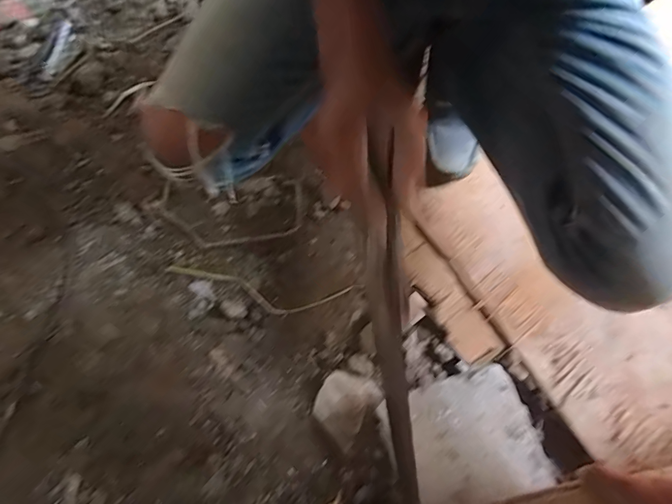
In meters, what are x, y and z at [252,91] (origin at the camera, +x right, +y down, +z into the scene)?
(-0.079, -0.152, 0.383)

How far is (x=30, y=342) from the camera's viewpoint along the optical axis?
0.530m

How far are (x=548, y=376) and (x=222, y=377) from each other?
416 mm

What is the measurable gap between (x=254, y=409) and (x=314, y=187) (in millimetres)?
327

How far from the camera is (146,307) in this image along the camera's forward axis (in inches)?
21.81

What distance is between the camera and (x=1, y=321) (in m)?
0.540

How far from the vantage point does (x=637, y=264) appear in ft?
1.074

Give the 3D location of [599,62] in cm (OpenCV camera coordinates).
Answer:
(23.8, -17.1, 36.6)

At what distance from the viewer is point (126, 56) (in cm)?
65.8

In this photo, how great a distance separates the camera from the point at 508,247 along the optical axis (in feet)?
1.863

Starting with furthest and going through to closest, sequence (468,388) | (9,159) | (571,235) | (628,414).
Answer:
(9,159) → (628,414) → (468,388) → (571,235)

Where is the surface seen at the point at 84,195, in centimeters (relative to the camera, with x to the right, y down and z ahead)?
(-36.9, -8.2, 59.3)

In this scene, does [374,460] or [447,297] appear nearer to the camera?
[374,460]

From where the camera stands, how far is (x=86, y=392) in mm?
507

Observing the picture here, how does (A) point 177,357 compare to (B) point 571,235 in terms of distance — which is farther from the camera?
(A) point 177,357

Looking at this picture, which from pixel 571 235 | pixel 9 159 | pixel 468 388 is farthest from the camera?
pixel 9 159

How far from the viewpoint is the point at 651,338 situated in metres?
0.532

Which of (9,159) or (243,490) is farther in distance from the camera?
(9,159)

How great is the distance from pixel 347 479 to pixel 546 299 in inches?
13.53

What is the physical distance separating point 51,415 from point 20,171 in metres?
0.346

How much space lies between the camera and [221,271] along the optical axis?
1.885 ft

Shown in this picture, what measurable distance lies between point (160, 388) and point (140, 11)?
2.025 feet

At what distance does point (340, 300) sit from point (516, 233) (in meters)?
0.264
